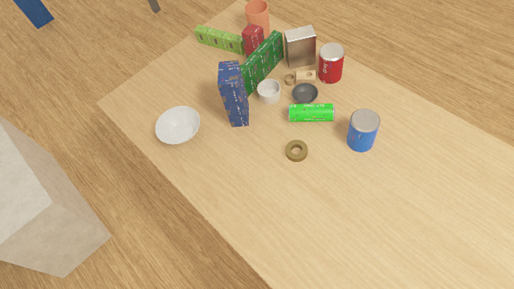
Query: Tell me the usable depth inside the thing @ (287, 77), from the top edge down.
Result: around 2.1 cm
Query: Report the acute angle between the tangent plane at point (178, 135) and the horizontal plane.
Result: around 0 deg
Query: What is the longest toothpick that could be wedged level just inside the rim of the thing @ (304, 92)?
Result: around 7.5 cm
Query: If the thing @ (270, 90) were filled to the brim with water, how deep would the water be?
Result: around 4.1 cm
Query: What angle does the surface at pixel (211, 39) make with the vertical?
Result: around 1 deg
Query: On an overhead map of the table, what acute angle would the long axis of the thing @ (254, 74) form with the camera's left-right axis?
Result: around 53 deg
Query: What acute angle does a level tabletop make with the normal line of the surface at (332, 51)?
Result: around 90 deg
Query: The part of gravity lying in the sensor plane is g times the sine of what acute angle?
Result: around 32 deg
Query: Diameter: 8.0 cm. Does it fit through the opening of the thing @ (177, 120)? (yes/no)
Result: yes
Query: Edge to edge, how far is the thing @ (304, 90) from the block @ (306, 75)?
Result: around 1.0 cm
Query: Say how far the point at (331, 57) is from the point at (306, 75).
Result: around 11.4 cm
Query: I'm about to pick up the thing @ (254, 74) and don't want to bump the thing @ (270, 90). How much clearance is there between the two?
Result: around 2.4 cm
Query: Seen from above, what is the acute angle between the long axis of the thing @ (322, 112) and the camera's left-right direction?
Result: around 4 deg
